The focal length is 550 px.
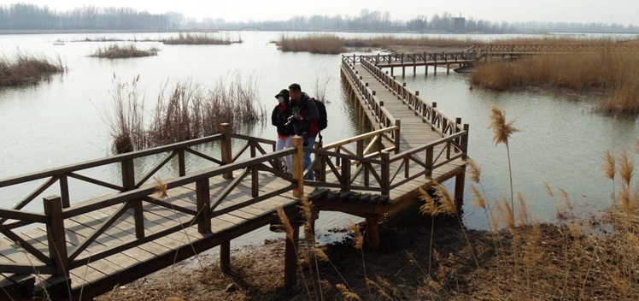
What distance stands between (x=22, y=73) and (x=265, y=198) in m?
28.6

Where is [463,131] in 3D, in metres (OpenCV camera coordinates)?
(3.02, -0.40, 11.52)

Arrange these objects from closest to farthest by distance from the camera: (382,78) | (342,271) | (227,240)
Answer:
1. (227,240)
2. (342,271)
3. (382,78)

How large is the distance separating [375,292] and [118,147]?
1084 cm

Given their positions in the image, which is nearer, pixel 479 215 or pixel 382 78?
pixel 479 215

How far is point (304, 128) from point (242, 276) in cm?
232

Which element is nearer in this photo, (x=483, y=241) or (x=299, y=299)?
(x=299, y=299)

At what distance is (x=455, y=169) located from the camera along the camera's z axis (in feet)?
35.9

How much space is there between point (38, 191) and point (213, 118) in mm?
11204

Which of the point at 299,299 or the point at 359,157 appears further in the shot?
the point at 359,157

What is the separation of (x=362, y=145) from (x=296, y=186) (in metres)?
3.01

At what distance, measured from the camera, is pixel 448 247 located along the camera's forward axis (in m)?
8.69

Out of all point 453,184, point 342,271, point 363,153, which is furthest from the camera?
point 453,184

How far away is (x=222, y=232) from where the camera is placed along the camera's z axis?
6087 mm

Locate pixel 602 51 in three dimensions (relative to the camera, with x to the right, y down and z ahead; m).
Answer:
(15.24, -5.31, 29.50)

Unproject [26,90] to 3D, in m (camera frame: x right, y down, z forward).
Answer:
(-14.85, -3.05, 27.95)

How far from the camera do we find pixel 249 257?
8.55 metres

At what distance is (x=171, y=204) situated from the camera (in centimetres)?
486

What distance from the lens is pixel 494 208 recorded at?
35.5ft

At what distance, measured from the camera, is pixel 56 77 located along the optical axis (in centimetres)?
3310

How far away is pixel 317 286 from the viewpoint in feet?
24.4

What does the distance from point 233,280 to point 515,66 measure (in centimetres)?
2795

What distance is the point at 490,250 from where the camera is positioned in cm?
839
